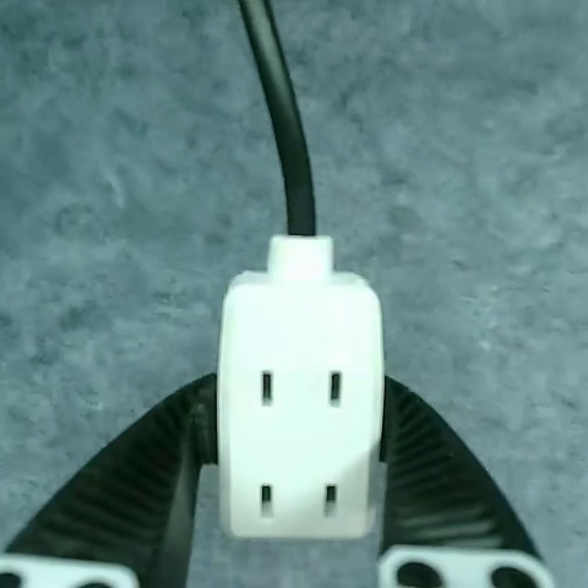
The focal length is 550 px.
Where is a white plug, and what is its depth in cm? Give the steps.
Position in the image: (301, 366)
Edges: (218, 385), (382, 389)
Apparent size = √((382 - 218)² + (389 - 385)²) = 164 px
Actual size ≈ 3.2 cm
Distance = focal length × actual size / apparent size = 550 × 3.2 / 164 = 10.7 cm
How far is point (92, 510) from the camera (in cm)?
8.5
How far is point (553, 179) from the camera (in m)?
0.140
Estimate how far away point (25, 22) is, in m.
0.138
